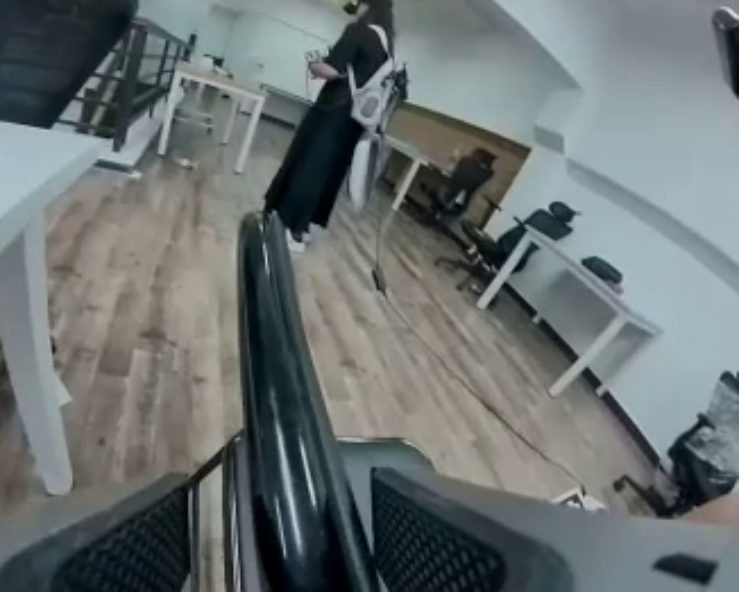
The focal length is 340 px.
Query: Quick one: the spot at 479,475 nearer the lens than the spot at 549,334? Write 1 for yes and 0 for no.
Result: 1
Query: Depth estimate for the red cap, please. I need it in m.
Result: not in view
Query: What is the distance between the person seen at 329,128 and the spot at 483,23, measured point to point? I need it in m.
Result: 4.10
